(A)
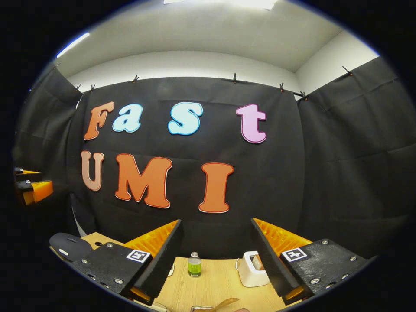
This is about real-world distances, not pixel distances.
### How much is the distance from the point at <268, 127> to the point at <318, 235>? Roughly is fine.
85 centimetres

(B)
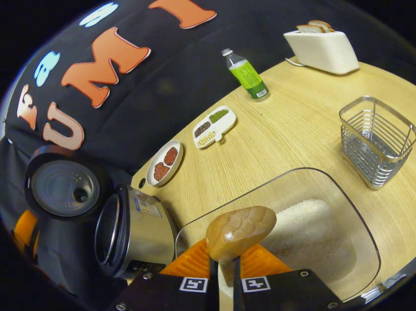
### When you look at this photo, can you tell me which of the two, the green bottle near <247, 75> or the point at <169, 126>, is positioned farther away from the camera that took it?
That's the point at <169, 126>.

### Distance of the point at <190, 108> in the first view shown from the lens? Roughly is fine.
Depth: 80 centimetres.

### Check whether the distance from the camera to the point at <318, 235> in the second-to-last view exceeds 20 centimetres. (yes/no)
yes

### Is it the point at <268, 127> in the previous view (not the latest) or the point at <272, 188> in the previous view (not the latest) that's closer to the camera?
The point at <272, 188> in the previous view (not the latest) is the nearer one.

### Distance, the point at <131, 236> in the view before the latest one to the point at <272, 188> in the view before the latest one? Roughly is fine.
Roughly 94 centimetres.

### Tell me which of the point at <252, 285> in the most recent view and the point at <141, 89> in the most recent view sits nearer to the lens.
I'd say the point at <252, 285> in the most recent view.

